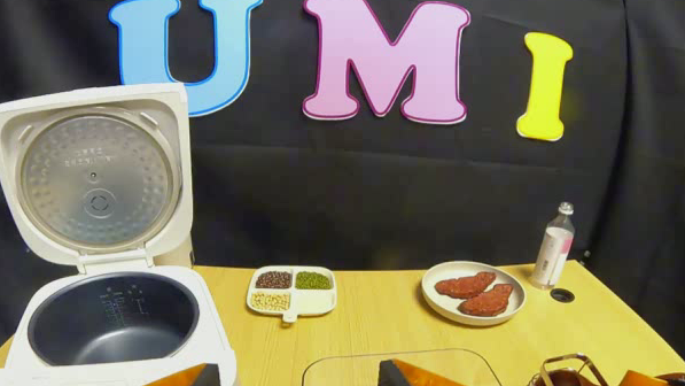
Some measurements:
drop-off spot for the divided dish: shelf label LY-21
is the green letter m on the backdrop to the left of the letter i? yes, but the m is pink, not green
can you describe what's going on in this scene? a wooden table has an open white rice cooker on the left, a small divided dish of beans or grains in the middle, and a plate with two reddish-brown pieces of food next to a bottle on the right. behind it is a black cloth backdrop with big colorful letters. a clear tray and some orange-tipped parts show along the bottom edge.
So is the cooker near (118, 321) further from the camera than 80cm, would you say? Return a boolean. false
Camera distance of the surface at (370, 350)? Relative to the camera, the surface at (370, 350) sits at a depth of 51.1cm.
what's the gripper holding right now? nothing that i can see
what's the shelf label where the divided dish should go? LY-21
